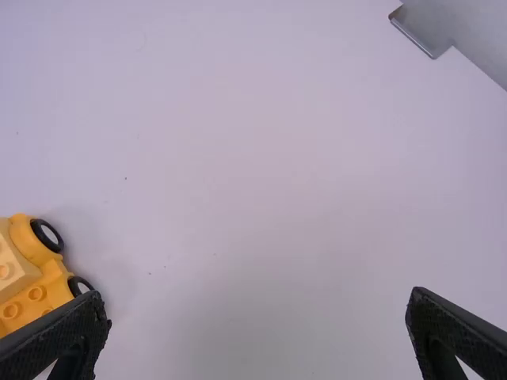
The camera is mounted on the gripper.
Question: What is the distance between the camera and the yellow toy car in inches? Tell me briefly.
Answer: Approximately 7.3 inches.

